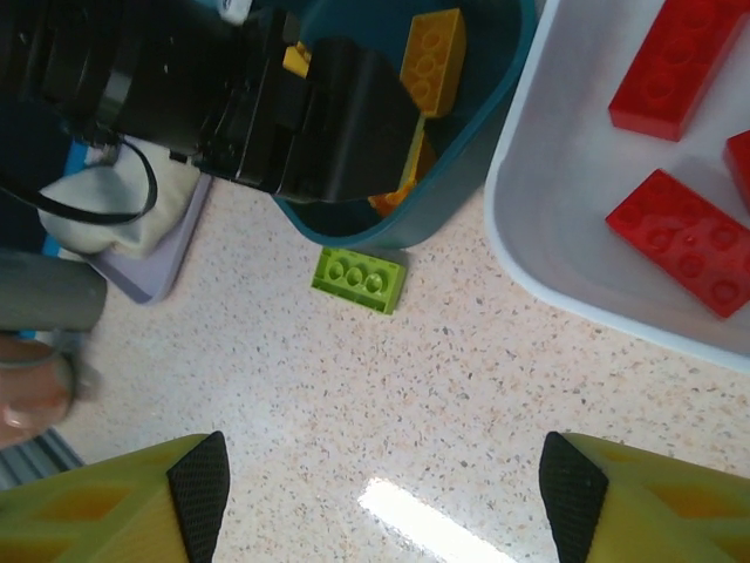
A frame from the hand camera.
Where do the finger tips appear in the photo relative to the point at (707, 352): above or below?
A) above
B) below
B)
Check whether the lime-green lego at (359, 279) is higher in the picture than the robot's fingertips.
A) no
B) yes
B)
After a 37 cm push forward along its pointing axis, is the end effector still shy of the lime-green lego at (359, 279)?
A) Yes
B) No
B)
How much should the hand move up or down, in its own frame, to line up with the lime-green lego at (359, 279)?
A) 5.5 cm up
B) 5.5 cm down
B)
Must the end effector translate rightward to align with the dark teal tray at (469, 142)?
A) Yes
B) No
A)
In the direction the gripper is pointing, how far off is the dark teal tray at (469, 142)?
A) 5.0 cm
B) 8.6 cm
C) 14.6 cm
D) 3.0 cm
C)
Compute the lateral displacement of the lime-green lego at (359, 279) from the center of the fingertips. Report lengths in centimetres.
1.4 cm left
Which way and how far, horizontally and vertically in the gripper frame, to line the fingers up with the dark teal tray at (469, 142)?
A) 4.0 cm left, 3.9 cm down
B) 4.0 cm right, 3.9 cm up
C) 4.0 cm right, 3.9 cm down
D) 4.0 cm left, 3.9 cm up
B)
